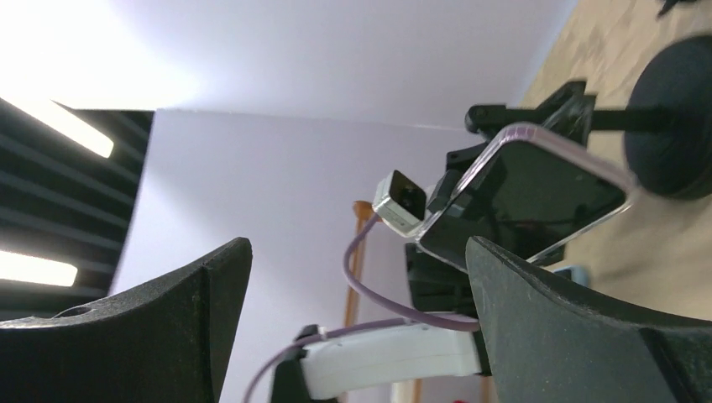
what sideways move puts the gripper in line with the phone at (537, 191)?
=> right: 3.8 in
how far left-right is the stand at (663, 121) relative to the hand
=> right: 8.2 in
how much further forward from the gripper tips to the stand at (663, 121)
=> 4.7 in
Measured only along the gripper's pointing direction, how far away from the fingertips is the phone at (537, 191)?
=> 2.0 in
